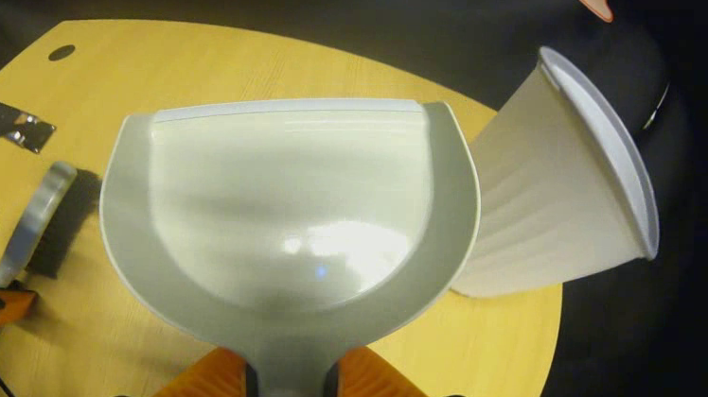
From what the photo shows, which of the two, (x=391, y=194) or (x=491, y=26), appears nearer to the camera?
(x=391, y=194)

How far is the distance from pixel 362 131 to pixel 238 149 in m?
0.066

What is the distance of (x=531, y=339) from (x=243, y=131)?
43.5 centimetres

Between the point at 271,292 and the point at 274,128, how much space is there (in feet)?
0.310

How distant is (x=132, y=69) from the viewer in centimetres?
29.6

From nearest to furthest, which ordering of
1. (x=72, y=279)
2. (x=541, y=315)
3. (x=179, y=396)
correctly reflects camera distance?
(x=179, y=396) → (x=72, y=279) → (x=541, y=315)

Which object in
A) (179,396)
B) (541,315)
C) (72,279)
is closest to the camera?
(179,396)

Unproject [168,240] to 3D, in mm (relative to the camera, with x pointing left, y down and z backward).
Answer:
(95, 25, -134)

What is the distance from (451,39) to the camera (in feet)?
1.368

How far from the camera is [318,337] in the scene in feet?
0.390

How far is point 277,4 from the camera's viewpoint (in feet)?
1.227

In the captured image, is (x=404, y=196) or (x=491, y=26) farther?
(x=491, y=26)

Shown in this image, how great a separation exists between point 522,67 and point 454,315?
471mm

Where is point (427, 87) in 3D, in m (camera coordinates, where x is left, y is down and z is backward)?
(-0.129, -0.209, -0.470)

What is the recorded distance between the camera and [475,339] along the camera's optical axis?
11.50 inches

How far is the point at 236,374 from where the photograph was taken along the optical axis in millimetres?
87

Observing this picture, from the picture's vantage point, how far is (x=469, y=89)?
511 mm

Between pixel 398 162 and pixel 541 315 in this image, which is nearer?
pixel 398 162

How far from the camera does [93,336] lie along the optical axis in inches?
6.44

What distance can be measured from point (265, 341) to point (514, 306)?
13.52 inches

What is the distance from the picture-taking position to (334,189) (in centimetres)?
15.4

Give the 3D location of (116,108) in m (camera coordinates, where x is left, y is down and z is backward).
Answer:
(0.277, -0.129, -0.266)

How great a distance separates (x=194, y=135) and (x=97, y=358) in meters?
0.242
